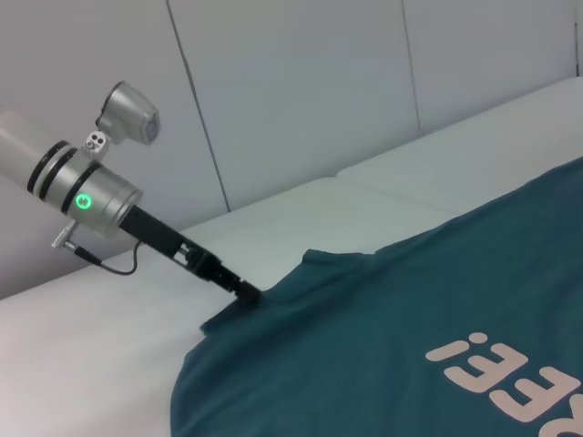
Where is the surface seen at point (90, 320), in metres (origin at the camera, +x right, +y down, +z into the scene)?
(-0.239, 0.116, 0.645)

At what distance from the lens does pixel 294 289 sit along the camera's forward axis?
576 mm

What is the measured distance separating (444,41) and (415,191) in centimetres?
38.0

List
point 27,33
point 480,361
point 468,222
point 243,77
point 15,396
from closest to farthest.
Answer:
point 480,361, point 15,396, point 468,222, point 27,33, point 243,77

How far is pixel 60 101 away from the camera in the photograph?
77.3cm

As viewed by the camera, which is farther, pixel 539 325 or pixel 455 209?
pixel 455 209

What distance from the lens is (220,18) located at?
2.739 feet

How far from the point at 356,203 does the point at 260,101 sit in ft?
0.803

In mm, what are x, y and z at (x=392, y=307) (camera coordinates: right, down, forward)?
(87, 79, 504)

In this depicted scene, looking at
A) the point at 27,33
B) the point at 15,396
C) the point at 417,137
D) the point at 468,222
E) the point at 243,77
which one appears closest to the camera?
the point at 15,396

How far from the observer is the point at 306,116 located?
930mm

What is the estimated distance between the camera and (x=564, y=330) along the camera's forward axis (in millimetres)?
418

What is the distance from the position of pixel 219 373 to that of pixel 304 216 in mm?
358

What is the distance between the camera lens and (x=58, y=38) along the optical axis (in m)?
0.752

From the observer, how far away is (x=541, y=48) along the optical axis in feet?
3.600

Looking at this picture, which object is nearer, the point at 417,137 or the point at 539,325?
the point at 539,325

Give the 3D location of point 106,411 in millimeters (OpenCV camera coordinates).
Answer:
(-161, 162, 471)

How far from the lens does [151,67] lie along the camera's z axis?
0.812 metres

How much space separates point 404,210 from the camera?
0.719 meters

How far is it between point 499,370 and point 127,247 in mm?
620

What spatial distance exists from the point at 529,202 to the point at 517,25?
564 mm

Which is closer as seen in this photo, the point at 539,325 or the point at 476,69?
the point at 539,325

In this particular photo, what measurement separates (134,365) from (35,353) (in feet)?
0.472
